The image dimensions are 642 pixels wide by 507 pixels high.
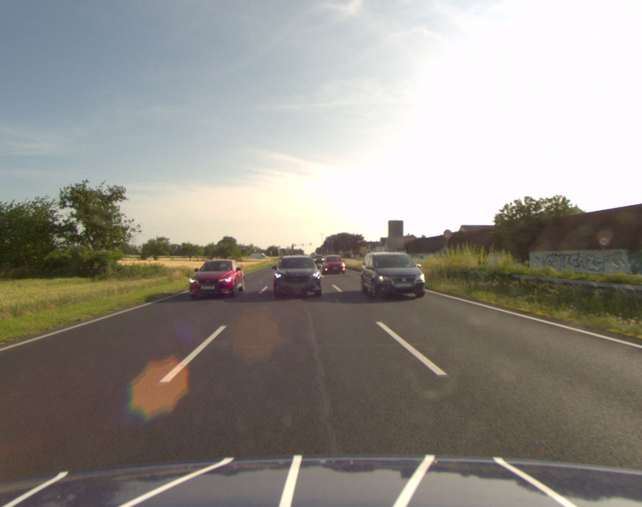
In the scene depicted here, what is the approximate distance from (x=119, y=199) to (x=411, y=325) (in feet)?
114

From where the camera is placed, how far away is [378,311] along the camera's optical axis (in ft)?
38.2

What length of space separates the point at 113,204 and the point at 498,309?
30.6 metres

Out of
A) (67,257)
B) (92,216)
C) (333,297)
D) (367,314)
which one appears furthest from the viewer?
(67,257)

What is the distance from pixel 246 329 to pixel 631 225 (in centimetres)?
4039

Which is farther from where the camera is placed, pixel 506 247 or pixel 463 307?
pixel 506 247

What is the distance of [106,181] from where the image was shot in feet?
105

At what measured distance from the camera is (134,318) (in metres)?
11.0

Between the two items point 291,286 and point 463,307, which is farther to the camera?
point 291,286

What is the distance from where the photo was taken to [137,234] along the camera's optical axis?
33.1 m

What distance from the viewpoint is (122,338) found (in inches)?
322

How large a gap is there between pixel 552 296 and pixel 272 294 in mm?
10672

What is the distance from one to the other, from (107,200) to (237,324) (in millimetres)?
32343

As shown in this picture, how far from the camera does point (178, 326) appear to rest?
9.56 meters

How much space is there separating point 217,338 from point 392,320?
4.36m

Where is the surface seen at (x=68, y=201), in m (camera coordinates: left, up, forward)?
(24.73, 4.99, 36.56)

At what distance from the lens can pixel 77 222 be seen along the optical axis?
31.3 m

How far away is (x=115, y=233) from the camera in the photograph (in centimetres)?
3344

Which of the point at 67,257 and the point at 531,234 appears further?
the point at 531,234

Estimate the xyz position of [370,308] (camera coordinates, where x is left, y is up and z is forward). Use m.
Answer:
(-1.44, -1.69, 11.98)

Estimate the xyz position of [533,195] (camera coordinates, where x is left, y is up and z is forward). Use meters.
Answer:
(-27.64, 7.55, 53.41)

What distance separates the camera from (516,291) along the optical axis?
13.8m

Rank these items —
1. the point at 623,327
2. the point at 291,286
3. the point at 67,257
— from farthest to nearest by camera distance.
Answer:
the point at 67,257 > the point at 291,286 > the point at 623,327
